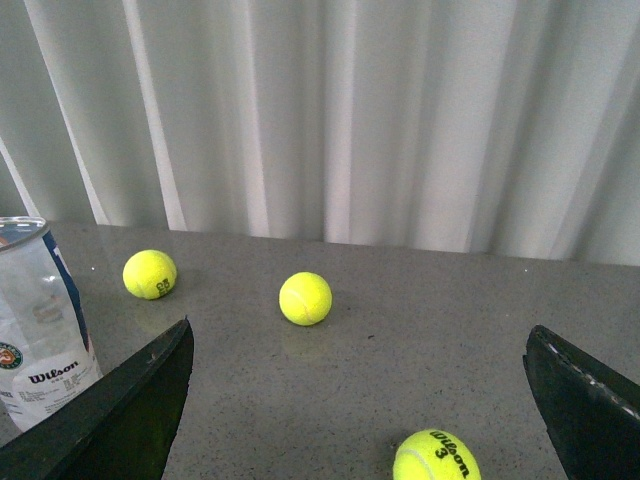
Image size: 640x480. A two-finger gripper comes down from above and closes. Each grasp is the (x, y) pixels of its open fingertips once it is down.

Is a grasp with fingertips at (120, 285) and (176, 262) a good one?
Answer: Yes

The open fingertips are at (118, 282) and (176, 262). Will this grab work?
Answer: Yes

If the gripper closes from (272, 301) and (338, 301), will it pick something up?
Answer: Yes

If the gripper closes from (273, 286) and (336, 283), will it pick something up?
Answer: No

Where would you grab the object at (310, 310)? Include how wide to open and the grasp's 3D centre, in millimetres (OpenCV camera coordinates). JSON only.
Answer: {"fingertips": [[273, 299], [339, 301]], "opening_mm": 86, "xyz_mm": [-18, 73, 524]}

